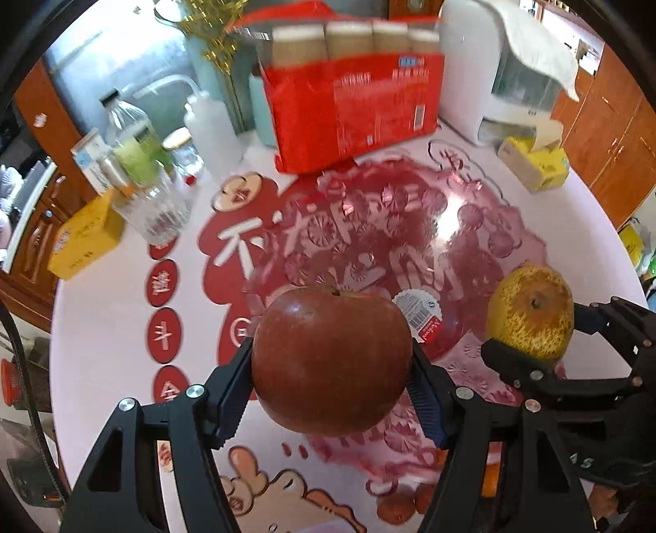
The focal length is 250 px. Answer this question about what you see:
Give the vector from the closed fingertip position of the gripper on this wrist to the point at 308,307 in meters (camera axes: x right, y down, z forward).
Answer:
(-0.006, -0.025, -0.045)

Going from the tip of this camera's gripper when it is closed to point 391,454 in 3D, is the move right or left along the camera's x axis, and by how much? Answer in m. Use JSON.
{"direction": "right", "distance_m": 0.041}

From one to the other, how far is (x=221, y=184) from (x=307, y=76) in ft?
0.65

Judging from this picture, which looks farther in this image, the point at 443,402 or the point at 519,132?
the point at 519,132

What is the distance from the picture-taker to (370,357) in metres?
0.08

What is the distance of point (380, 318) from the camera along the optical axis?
85mm

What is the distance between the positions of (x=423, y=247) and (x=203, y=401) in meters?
0.25

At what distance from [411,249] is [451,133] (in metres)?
0.29

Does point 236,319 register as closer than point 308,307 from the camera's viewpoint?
No

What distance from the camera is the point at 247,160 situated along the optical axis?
34.7 cm

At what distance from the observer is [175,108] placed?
29.6 centimetres

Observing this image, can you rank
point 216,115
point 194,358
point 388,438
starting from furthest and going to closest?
point 216,115 → point 194,358 → point 388,438

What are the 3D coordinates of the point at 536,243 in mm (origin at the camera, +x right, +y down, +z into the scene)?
(206, -34, 182)

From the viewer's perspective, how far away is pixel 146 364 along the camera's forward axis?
0.21 meters

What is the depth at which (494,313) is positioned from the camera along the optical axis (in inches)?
4.96

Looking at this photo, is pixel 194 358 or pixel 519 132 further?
pixel 519 132

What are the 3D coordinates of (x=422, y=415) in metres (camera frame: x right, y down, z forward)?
(0.035, 0.050, 0.077)

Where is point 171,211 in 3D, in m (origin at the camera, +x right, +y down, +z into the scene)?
(-0.201, -0.087, 0.274)

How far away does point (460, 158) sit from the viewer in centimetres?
33.3

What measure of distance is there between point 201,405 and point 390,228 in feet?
0.76

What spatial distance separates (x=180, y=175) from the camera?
33.7cm

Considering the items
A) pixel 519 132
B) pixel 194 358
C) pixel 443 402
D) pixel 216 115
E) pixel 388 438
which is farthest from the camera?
pixel 519 132

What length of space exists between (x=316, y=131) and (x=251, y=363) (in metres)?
0.27

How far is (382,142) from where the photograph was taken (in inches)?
12.65

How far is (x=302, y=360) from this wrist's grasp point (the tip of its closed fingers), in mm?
56

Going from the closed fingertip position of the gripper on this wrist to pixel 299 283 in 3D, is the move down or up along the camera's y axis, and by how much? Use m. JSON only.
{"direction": "up", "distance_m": 0.031}

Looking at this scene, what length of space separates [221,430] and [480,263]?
10.28 inches
